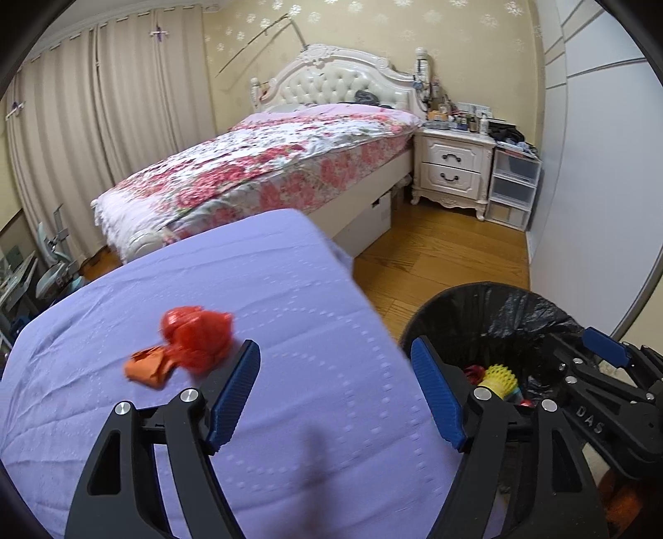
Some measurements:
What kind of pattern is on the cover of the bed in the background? It has a floral pattern of red and pink flowers on a pale background.
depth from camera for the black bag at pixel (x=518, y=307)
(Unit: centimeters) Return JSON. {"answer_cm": 28}
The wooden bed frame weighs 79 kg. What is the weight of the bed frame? The bed frame weighs 79 kg.
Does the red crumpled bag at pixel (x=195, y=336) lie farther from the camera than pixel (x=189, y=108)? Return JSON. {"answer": false}
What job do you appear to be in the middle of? I seem to be clearing crumpled items off the covered surface and putting them into the lined bin.
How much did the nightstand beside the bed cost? I can't tell what the nightstand cost from this photo.
